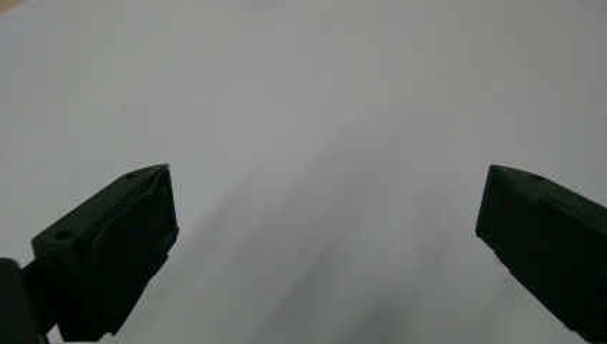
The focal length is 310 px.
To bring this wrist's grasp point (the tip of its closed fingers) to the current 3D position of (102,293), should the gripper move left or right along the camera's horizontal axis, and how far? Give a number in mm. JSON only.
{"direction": "left", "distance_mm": 51}

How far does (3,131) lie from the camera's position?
0.770 feet

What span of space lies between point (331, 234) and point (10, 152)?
9.36 inches

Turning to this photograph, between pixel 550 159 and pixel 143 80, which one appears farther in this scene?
pixel 143 80

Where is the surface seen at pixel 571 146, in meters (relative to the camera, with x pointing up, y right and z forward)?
(0.014, 0.149, 0.172)

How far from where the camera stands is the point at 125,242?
2.73 inches

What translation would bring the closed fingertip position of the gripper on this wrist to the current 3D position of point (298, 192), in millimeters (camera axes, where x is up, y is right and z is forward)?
(-4, -13, 65)

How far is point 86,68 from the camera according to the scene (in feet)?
0.85

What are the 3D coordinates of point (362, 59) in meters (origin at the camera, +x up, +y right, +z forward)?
(0.082, 0.043, 0.225)

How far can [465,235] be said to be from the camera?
6.12 inches

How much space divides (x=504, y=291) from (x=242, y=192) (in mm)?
141

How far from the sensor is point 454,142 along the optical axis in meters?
0.18

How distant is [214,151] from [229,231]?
0.187 feet

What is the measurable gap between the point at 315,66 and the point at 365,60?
3.6cm

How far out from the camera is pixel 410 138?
187mm

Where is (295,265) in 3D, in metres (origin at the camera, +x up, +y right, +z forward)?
(-0.048, -0.004, 0.158)

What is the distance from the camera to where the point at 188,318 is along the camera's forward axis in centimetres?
15.2

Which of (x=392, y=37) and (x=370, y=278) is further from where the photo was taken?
(x=392, y=37)

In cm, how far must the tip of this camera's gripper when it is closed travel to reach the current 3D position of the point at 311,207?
6.1

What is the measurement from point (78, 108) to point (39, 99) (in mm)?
41

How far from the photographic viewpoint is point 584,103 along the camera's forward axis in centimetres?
18.5

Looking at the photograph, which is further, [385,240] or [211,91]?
[211,91]

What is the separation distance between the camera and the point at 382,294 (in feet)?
0.48

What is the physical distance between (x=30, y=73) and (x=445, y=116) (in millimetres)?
336

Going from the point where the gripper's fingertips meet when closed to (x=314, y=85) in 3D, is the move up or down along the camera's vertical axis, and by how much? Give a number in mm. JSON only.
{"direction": "up", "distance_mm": 68}
